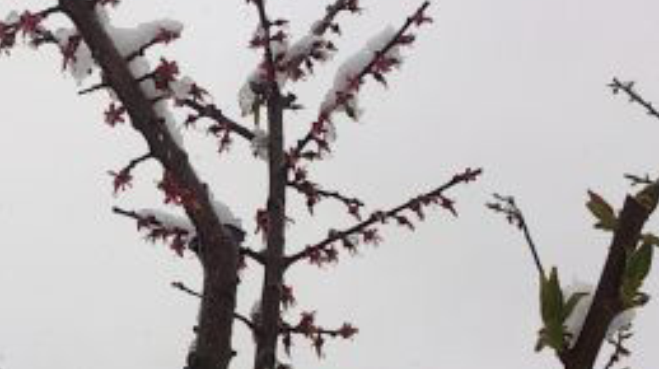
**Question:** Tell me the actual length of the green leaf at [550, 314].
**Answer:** About 4.5 centimeters, I think.

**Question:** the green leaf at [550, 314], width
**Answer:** That'd be about 1.3 centimeters.

